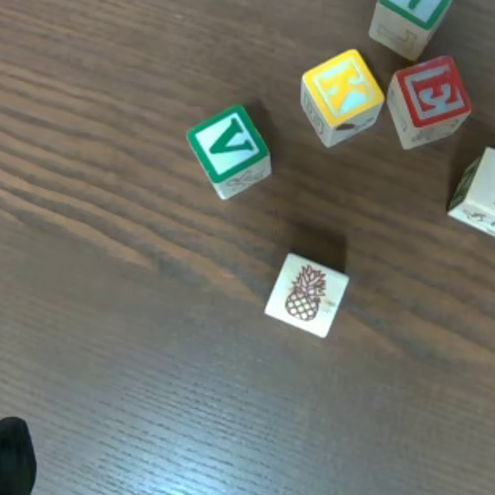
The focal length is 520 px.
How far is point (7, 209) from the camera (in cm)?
27.1
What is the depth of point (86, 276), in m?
0.266
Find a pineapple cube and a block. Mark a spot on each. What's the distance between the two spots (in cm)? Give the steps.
Pineapple cube: pixel (307, 295), depth ≈ 23.3 cm
Block: pixel (342, 96), depth ≈ 24.3 cm
Difference across the image ≈ 9.5 cm
Depth difference = 24.3 - 23.3 = 1.0 cm
Distance = √(difference across the image² + depth difference²) = √(9.5² + 1.0²) = 9.6 cm
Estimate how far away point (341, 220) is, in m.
0.267
